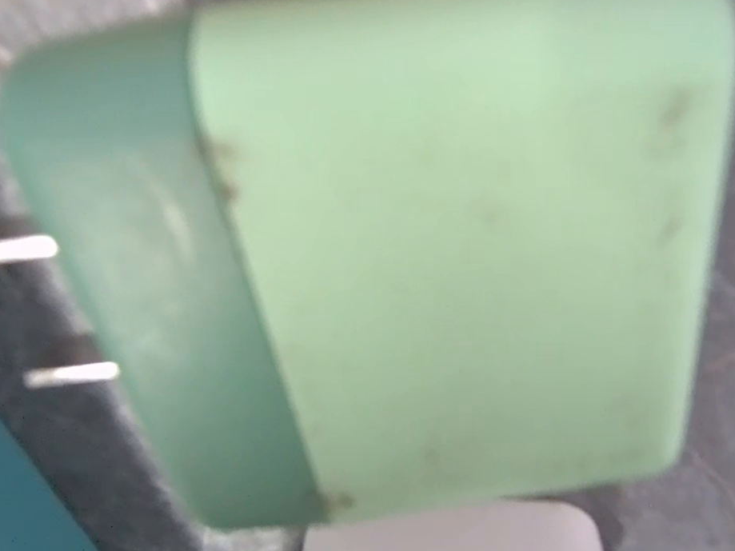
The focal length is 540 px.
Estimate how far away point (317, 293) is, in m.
0.037
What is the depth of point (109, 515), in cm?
9.0
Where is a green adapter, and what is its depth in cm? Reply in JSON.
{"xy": [377, 200], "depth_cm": 3.4}
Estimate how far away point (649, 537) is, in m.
0.094
